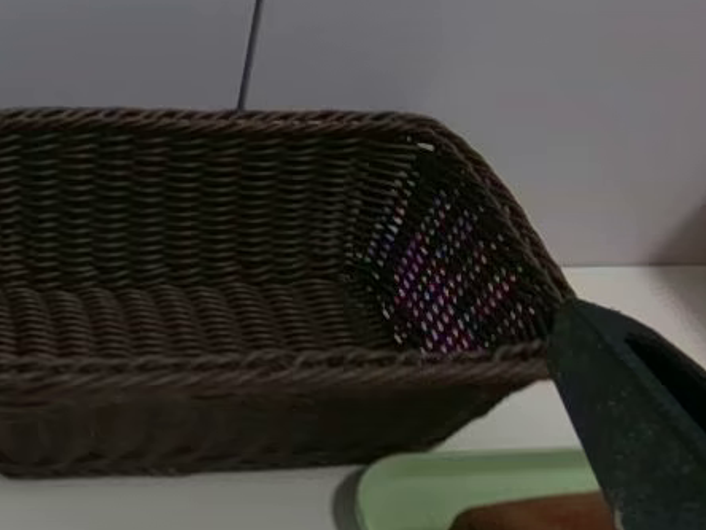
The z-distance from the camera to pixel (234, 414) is 437 millimetres.
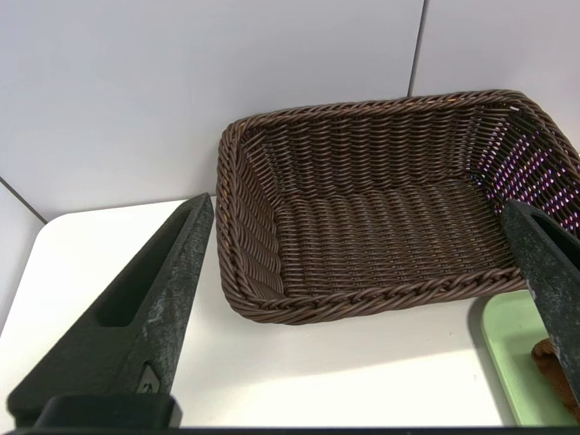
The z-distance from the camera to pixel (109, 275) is 401 millimetres.
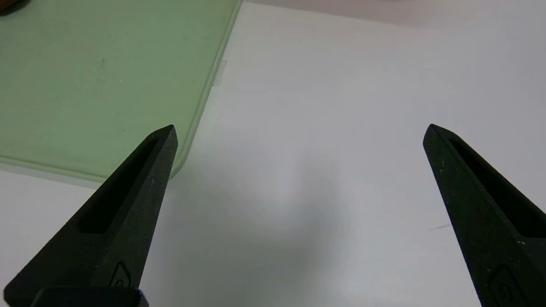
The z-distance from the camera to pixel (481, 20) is 336 millimetres.
